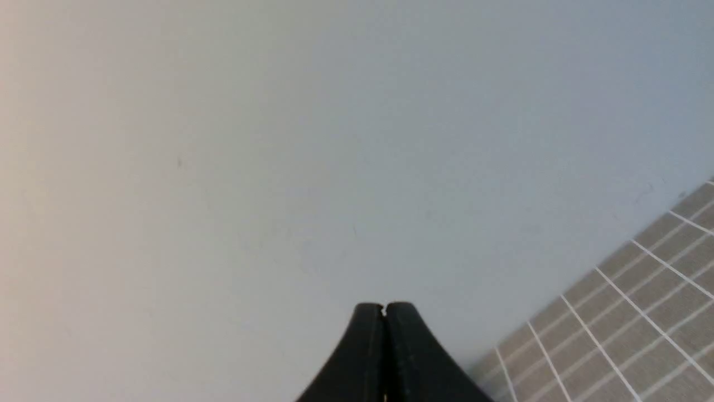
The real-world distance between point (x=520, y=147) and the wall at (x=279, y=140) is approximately 24 cm.
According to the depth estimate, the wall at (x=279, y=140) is 49 cm from the camera.
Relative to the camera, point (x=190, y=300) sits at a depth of 58 cm.
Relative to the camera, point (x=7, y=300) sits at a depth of 54 cm.
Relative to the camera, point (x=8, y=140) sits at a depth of 47 cm.
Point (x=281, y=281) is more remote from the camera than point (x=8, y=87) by 12 cm.
